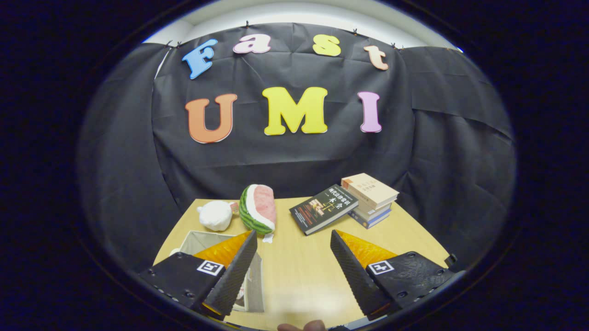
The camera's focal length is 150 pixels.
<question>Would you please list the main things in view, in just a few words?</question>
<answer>Gripper, table, books, soft toys, wall letters, black curtain</answer>
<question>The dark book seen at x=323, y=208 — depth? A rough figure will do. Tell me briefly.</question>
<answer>Roughly 58 cm.</answer>
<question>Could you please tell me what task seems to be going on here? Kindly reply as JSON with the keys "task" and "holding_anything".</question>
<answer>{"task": "a gripper appears to be approaching items on a table, perhaps to pick one up or arrange them", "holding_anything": false}</answer>
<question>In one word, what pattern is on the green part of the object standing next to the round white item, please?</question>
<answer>Stripes</answer>
